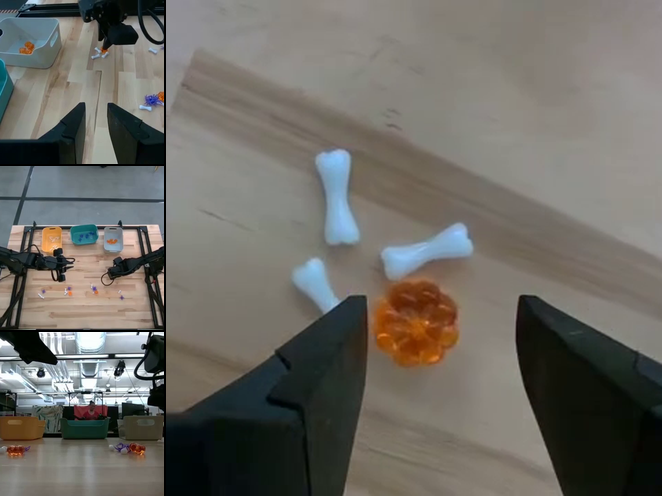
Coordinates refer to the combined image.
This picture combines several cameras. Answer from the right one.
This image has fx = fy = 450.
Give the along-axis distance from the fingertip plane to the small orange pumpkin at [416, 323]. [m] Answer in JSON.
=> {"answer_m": 0.011}
